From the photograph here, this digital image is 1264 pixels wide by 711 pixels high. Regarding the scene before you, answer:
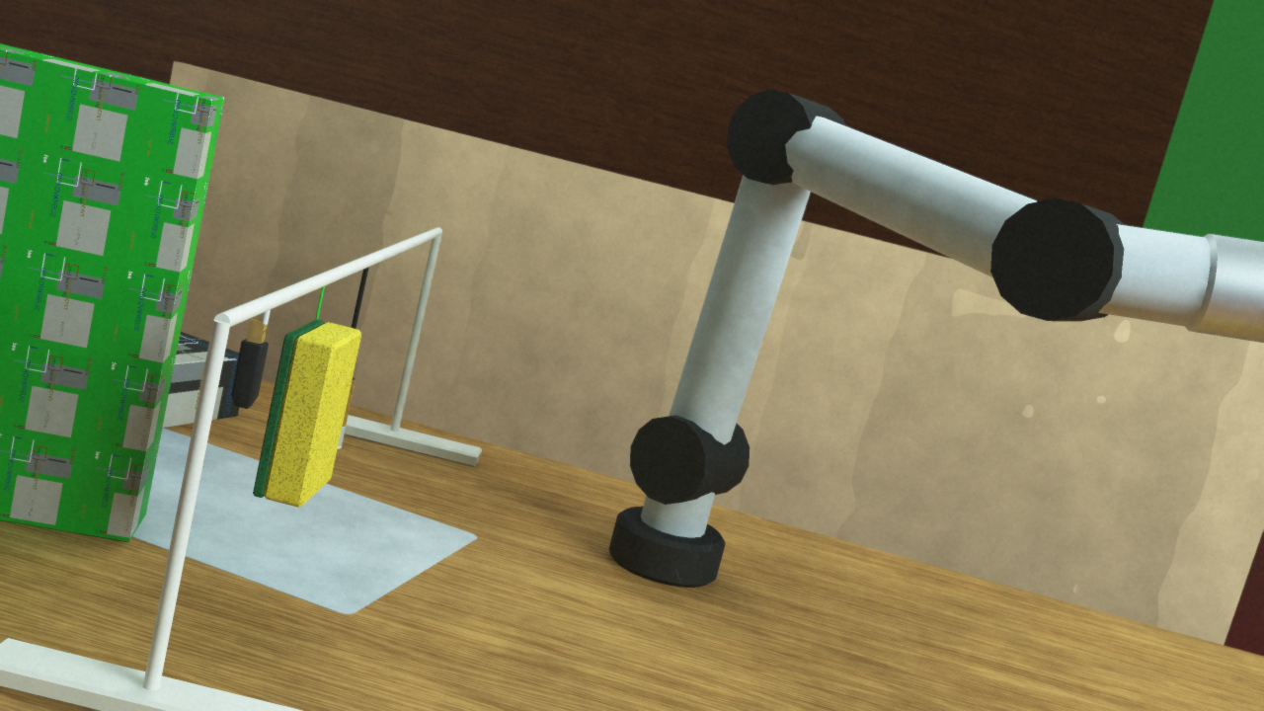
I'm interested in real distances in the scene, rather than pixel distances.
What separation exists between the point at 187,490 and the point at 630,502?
0.615 metres

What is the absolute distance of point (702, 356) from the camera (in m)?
0.986

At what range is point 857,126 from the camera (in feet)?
16.041

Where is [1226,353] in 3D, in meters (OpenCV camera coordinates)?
(0.633, -0.003, 1.397)

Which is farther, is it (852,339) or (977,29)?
(977,29)

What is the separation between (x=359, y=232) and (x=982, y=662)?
2.785 feet

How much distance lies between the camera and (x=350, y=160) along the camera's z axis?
1489mm

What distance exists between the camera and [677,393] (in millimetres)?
1005

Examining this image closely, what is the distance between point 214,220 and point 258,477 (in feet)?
2.795

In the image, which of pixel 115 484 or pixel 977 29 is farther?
pixel 977 29

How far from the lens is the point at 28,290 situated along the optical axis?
0.786m

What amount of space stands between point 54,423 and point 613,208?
0.761m

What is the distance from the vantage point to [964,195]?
79.3cm

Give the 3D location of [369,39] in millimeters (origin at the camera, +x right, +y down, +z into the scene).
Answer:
(-800, -963, 4008)

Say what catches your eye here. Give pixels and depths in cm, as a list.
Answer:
- sponge [306,412]: 73.6 cm

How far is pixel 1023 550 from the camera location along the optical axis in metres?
1.454

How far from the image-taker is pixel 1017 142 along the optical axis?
5.252 metres

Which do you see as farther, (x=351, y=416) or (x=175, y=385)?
(x=351, y=416)
